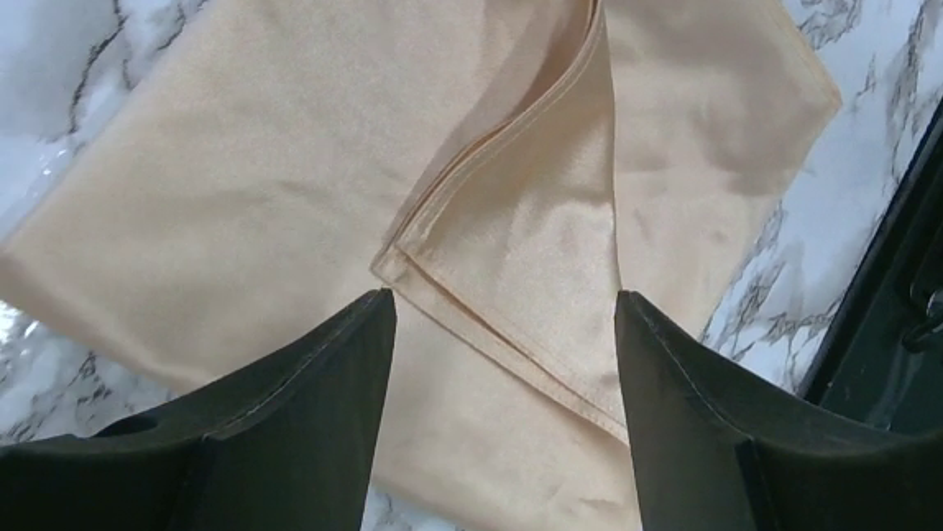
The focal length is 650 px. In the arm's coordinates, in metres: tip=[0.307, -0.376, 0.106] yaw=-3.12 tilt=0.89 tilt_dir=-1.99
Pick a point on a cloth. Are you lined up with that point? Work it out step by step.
Cloth: at (385, 106)
Spot straight below the gripper: (389, 255)
Gap right in the picture ≈ 0.000 m
Gap up in the picture ≈ 0.054 m
Picture right, in the arm's axes = (cos(yaw), sin(yaw)) = (cos(-3.12), sin(-3.12)) = (-1.000, -0.022)
Picture up, in the arm's axes = (-sin(yaw), cos(yaw)) = (0.022, -1.000)
Move = gap right × picture right + gap up × picture up = 0.000 × (-1.000, -0.022) + 0.054 × (0.022, -1.000) = (0.001, -0.054) m
Goal = tip + move = (0.307, -0.376) + (0.001, -0.054) = (0.308, -0.430) m
Distance to move = √(0.001² + (-0.054)²) = 0.054 m
Lined up (within 0.02 m)? 0.054 ≥ 0.02, so no
